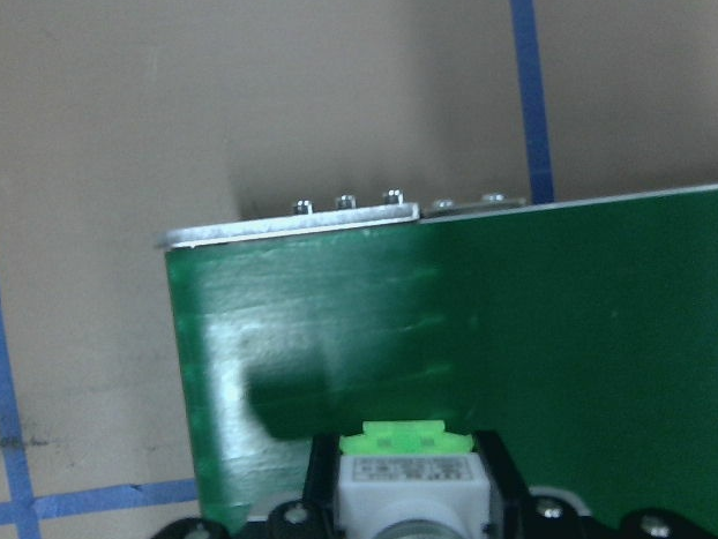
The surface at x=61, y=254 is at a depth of 23 centimeters.
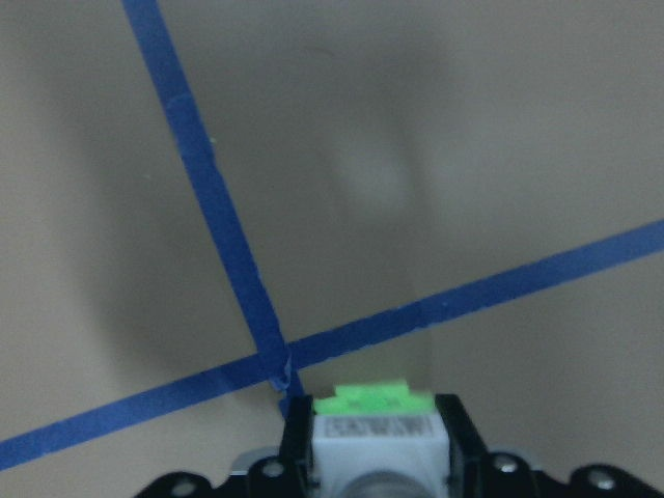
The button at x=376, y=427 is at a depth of 13 centimeters.
